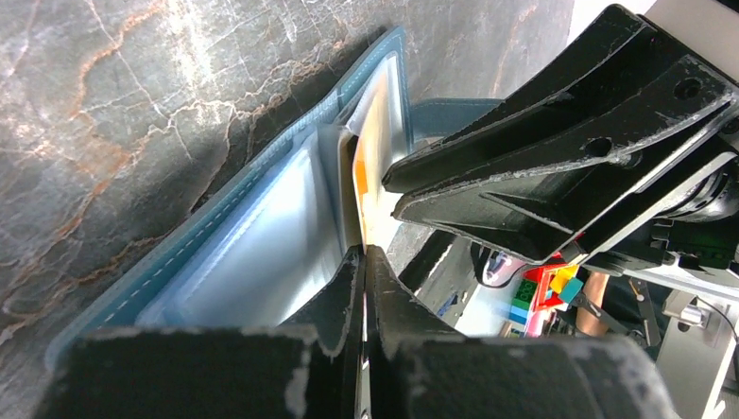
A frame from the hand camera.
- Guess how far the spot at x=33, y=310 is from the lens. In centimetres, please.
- 8.3 centimetres
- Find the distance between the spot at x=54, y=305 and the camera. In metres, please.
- 0.087 metres
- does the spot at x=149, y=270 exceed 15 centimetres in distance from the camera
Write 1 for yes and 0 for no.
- 0
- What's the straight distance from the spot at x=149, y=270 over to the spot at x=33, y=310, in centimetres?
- 2.3 centimetres
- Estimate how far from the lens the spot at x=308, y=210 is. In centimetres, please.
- 14.4 centimetres
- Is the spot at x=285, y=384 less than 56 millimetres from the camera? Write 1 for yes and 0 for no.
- 1
